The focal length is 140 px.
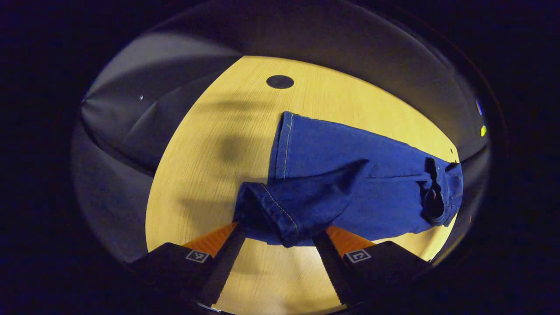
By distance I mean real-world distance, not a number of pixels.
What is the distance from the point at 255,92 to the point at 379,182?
0.249m

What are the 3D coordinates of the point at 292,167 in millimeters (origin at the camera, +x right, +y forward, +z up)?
(15, 164, -10)

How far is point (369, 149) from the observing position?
0.582 ft

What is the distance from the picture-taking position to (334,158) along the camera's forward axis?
172mm

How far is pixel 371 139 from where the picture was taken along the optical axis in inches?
7.17

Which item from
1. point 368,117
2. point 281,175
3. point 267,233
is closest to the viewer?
point 267,233

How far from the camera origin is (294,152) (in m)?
0.171

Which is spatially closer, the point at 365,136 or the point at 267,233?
the point at 267,233

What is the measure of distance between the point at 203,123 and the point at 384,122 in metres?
0.311

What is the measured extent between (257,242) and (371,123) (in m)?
0.259

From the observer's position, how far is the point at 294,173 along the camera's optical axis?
16.2 cm

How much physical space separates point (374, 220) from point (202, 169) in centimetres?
23.8

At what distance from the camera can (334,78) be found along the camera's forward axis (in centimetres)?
23.1

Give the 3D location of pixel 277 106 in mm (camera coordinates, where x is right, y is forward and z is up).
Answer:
(-3, 193, 89)

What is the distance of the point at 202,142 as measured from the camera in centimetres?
16.7

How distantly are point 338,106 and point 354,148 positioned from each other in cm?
8.5

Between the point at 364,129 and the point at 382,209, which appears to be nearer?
the point at 382,209

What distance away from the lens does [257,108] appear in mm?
190

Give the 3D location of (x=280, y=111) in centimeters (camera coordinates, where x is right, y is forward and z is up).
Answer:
(0.1, 19.1, 8.0)

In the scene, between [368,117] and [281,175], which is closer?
[281,175]

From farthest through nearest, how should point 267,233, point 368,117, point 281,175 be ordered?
point 368,117 > point 281,175 > point 267,233

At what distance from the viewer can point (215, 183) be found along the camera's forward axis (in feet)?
0.495

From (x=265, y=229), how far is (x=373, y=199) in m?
0.146
